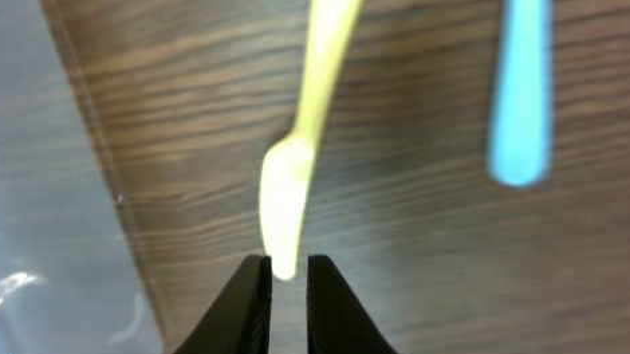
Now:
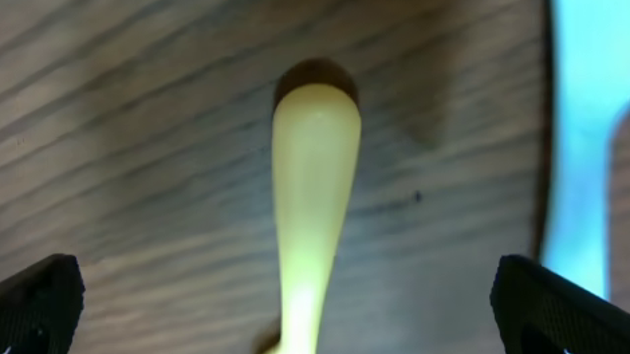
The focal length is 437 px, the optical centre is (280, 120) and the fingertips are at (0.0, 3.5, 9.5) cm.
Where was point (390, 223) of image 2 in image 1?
[392, 30]
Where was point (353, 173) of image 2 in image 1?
out of view
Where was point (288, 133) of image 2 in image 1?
out of view
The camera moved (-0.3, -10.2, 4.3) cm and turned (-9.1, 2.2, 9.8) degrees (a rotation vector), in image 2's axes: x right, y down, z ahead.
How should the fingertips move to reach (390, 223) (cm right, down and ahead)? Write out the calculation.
Match in image 1: (392, 30)
Lens distortion: small
With the camera's turn undone = (392, 30) rotated by (9.1, -2.2, -9.8) degrees = (356, -61)
Disparity in y = -61 - 223 = -284 px
Pixels from centre = -61 - 120 = -181 px
Depth = (focal length * move down - pixels from centre * move ahead) / disparity = (437 * (-10.2) - (-181) * 4.3) / (-284) = (-4457.4 - (-778.3)) / (-284) = -3679.1 / (-284) = 13.0 cm
Right of the camera = (x - centre x) * depth / focal length = (390 - 280) * 13.0 / 437 = 3.3 cm
Down from the camera = (y - centre y) * depth / focal length = (223 - 120) * 13.0 / 437 = 3.1 cm
Offset = (right, down, depth) - fingertips = (3.3, 3.1, 13.0) - (0.0, 3.5, 9.5) = (3.3, -0.4, 3.5) cm
Is that point where the fingertips would close? no
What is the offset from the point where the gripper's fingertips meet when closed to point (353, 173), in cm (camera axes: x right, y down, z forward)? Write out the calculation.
Match in image 1: out of view, so can't triangulate
Estimated depth ≈ 11.6 cm
Right of the camera = (x - centre x) * depth / focal length = (353 - 280) * 11.6 / 437 = 1.9 cm
Down from the camera = (y - centre y) * depth / focal length = (173 - 120) * 11.6 / 437 = 1.4 cm
Offset = (right, down, depth) - fingertips = (1.9, 1.4, 11.6) - (0.0, 3.5, 9.5) = (1.9, -2.1, 2.1) cm
Is that point where the fingertips would close? no
